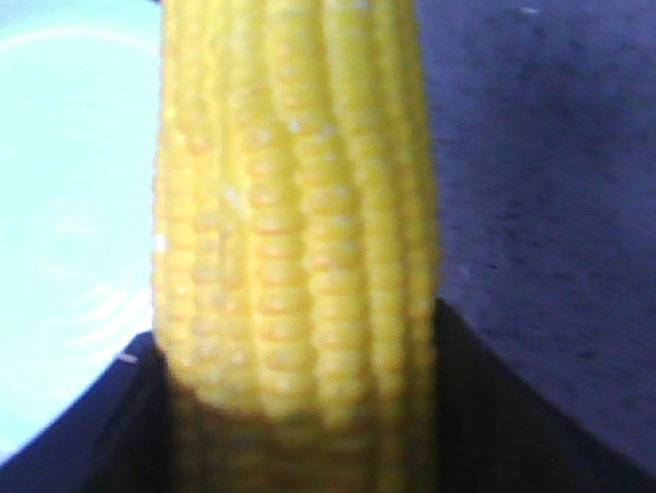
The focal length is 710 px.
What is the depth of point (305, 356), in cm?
9.1
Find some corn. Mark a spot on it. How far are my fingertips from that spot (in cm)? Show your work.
Where the fingertips would meet: pixel (307, 382), depth ≈ 11.7 cm
Corn: pixel (295, 282), depth ≈ 9.2 cm
Forward = object depth - fingertip depth = 9.2 - 11.7 = -2.5 cm
Right of the fingertips ≈ -0.2 cm
Down from the fingertips ≈ -2.0 cm
Total distance = sqrt(forward^2 + right^2 + down^2) = sqrt((-2.5)^2 + (-0.2)^2 + (-2.0)^2) = 3.2 cm
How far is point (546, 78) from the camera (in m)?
0.229
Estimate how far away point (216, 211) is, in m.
0.096
